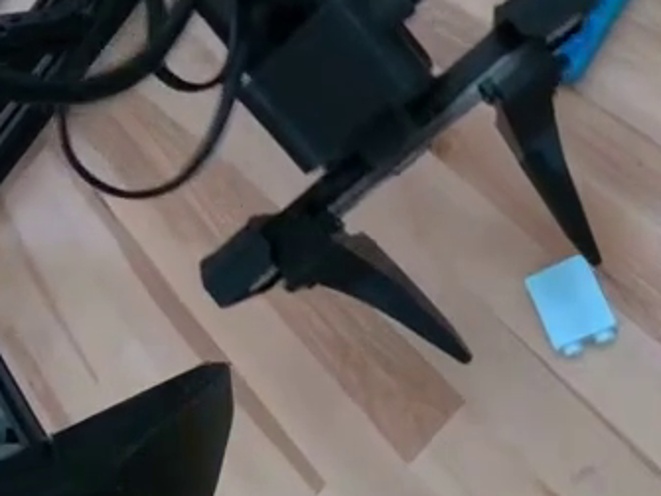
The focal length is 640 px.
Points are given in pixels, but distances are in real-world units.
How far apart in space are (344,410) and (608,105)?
22.1cm

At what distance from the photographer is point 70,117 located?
1.769ft

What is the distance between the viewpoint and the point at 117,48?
0.533 meters

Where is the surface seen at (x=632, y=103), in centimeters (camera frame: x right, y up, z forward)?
(15.9, 7.6, 32.5)

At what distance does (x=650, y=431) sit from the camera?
0.282m

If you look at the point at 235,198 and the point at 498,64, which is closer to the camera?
the point at 498,64

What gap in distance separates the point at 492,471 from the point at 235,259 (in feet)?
0.564

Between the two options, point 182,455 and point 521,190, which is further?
point 521,190

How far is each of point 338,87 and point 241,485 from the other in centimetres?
27.2

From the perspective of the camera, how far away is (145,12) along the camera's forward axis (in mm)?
528

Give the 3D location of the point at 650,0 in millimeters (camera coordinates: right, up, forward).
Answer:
(172, 133, 334)

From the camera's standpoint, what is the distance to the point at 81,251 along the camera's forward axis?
1.626 ft

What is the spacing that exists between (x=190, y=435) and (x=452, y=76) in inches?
7.43

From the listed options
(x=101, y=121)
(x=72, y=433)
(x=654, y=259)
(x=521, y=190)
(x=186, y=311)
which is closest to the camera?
(x=72, y=433)

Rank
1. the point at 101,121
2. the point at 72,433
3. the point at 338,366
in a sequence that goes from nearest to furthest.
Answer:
the point at 72,433 → the point at 338,366 → the point at 101,121

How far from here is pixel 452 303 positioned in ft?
1.136

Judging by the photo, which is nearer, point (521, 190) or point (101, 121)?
point (521, 190)

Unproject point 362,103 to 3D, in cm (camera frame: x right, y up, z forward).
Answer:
(1.0, 4.3, 19.3)

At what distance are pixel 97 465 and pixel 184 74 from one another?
0.453 meters

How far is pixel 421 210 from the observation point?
36.9 centimetres

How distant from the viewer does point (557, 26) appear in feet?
0.710

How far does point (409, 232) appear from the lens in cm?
37.0

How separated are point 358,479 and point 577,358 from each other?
0.136 metres
